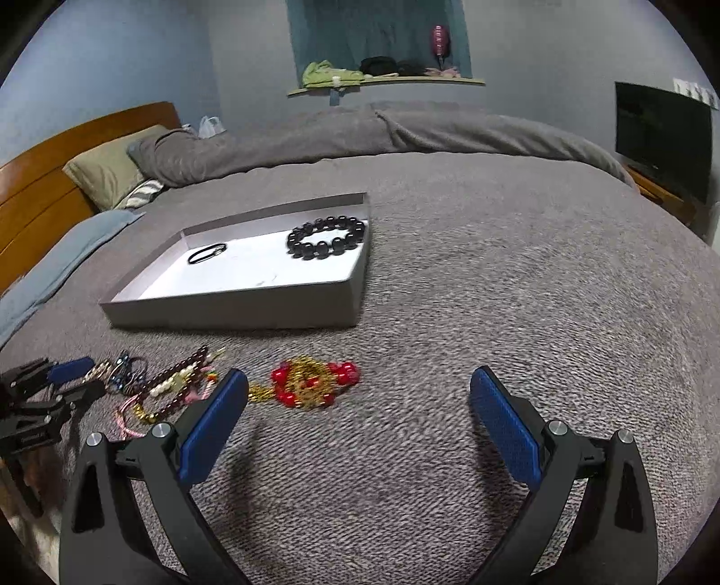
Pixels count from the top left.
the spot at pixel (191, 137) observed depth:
102 cm
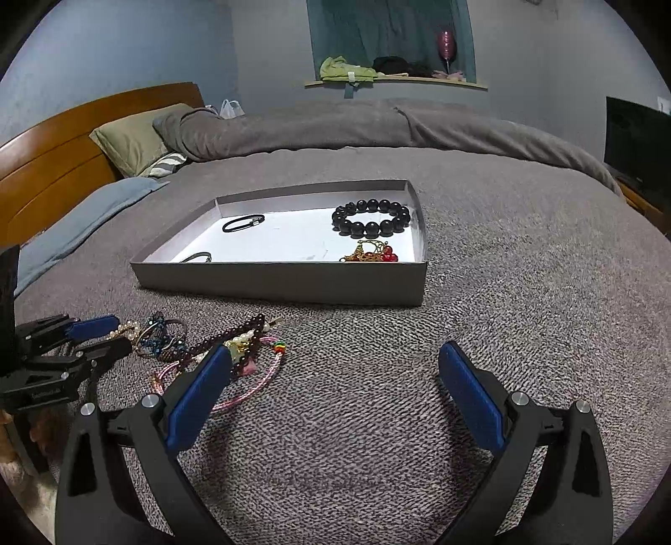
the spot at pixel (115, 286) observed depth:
25 cm
